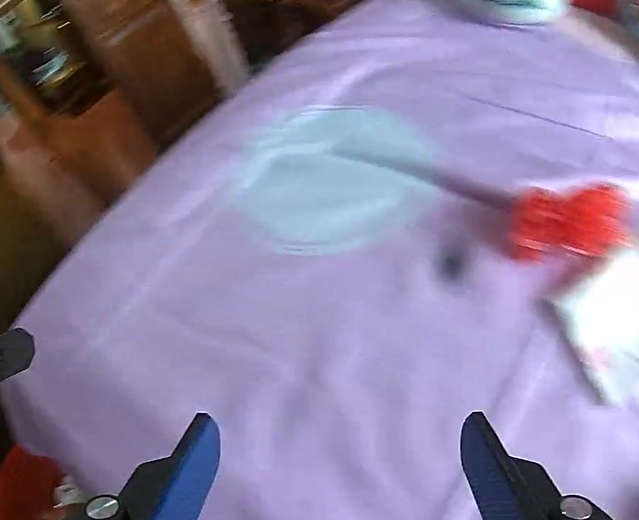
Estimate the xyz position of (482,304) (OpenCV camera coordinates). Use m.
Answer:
(0.095, 0.025, 0.246)

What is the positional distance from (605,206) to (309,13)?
2.395 ft

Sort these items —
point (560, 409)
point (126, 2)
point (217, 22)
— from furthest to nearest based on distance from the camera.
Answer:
point (217, 22) → point (126, 2) → point (560, 409)

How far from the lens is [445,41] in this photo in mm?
416

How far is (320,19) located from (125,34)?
36.6cm

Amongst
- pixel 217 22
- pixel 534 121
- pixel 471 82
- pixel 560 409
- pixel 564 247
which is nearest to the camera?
pixel 560 409

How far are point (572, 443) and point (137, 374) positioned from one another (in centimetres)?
26.0

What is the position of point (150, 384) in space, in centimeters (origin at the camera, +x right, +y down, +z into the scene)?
(-10.6, 7.4, 25.2)

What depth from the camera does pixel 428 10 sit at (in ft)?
1.523

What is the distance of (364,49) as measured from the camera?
1.377 ft

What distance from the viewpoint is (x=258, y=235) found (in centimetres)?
30.6

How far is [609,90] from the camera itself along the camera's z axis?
0.340m

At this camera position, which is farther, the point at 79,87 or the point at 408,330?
the point at 79,87

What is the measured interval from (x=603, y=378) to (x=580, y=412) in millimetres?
25

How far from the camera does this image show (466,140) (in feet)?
1.064

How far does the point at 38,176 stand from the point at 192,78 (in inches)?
81.23

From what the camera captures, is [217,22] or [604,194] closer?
[604,194]

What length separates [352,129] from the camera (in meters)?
0.353

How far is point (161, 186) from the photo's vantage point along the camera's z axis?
1.150 ft

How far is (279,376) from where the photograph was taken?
244 millimetres

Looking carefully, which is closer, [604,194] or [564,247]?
[604,194]

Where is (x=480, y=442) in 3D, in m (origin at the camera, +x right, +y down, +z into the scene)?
(0.039, 0.044, 0.096)

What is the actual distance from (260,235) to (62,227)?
2020 millimetres
